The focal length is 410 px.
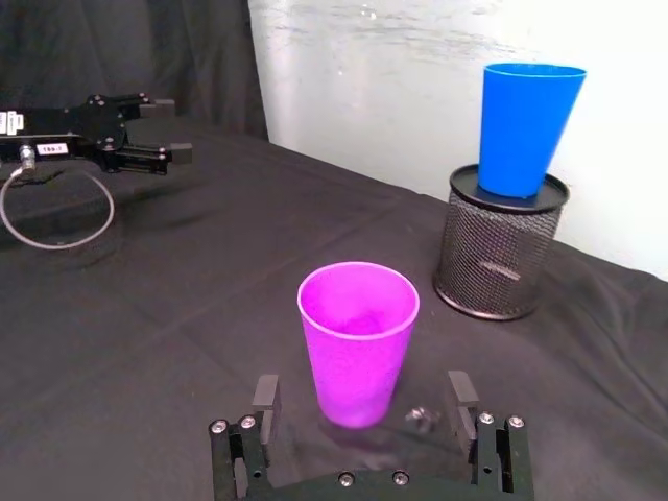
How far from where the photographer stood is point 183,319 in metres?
0.32

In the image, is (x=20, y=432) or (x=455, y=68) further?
(x=455, y=68)

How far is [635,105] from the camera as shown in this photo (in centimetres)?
56.2

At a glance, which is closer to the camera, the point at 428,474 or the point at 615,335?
the point at 428,474

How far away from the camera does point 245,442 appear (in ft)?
0.43

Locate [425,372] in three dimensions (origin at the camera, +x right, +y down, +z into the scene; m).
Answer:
(0.062, 0.081, 0.274)

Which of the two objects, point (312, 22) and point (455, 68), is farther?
point (312, 22)

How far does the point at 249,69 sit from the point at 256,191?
1.775 feet

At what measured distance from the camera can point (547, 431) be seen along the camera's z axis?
0.24 meters

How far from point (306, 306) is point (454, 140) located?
644mm

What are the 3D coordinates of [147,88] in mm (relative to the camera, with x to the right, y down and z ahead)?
(-377, -332, 830)

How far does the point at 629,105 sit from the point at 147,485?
2.293ft

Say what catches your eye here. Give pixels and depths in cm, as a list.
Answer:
- purple cup (358, 339): 18.6 cm
- blue cup (524, 125): 25.8 cm

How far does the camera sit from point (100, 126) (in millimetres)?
359

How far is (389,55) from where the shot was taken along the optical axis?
79.0 centimetres

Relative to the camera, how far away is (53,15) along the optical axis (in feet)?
2.25

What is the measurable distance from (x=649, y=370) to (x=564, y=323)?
5.9cm

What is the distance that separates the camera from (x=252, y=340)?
29.8 cm
